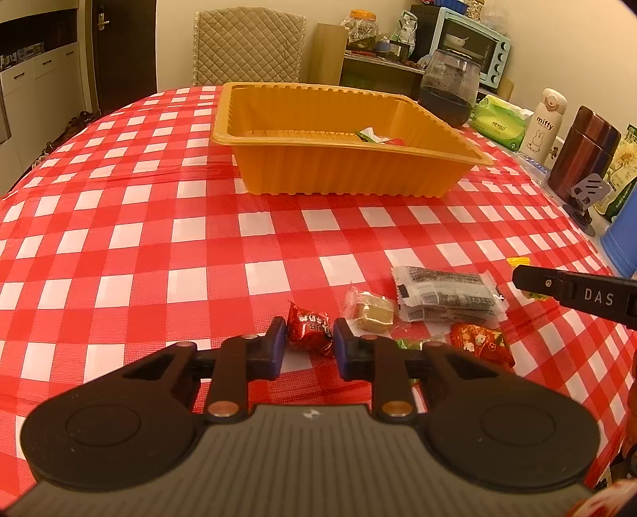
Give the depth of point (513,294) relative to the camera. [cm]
21.8

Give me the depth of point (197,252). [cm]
20.5

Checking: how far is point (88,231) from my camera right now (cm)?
20.2

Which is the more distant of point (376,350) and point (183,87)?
point (183,87)

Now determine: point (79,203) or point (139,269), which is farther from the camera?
point (79,203)

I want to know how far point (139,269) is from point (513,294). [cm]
30.4

